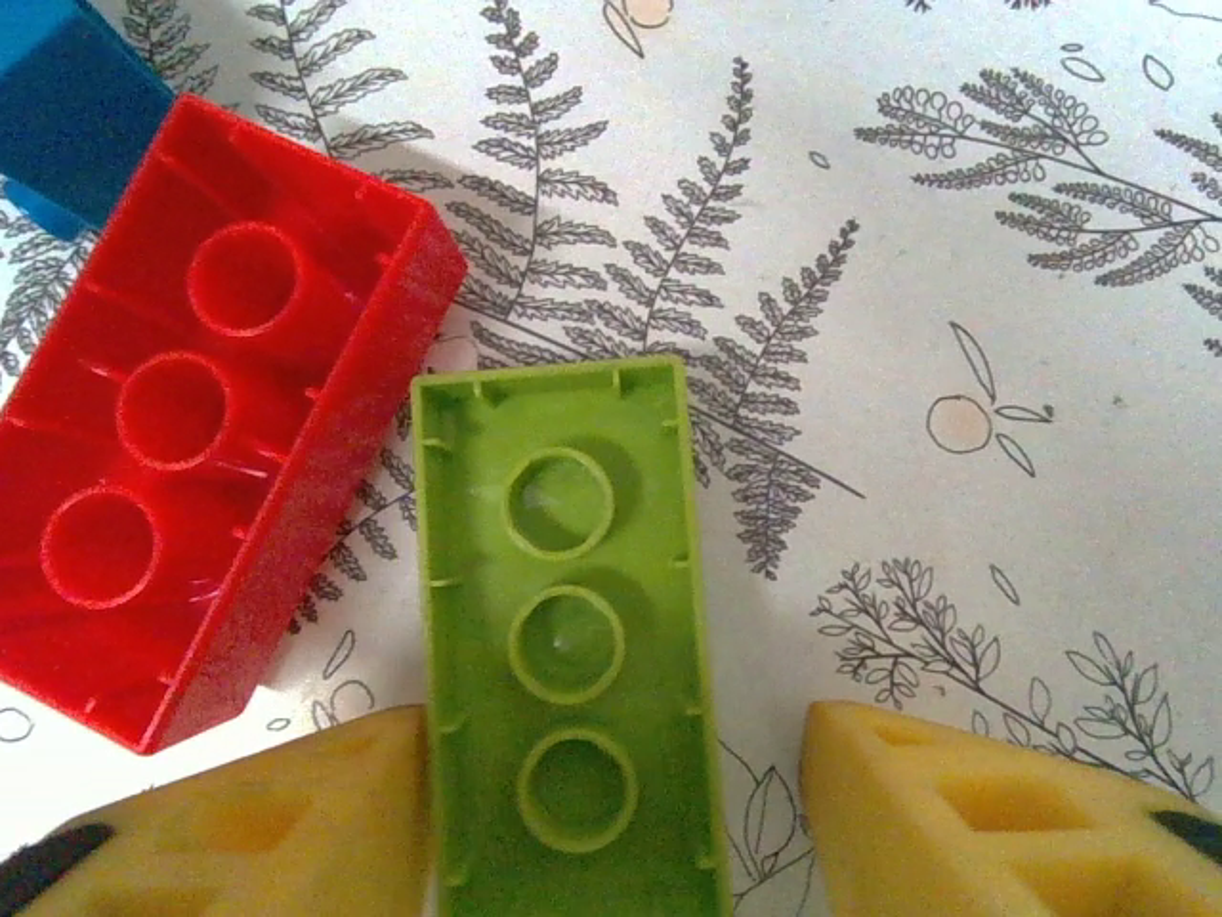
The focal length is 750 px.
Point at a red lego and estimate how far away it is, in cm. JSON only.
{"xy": [197, 415], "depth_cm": 8.4}
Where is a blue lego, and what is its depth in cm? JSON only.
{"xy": [83, 104], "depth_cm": 8.3}
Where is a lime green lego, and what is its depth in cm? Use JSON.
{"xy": [569, 715], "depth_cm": 9.1}
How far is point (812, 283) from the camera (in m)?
0.10
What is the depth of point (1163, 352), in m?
0.10
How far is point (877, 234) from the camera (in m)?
0.10
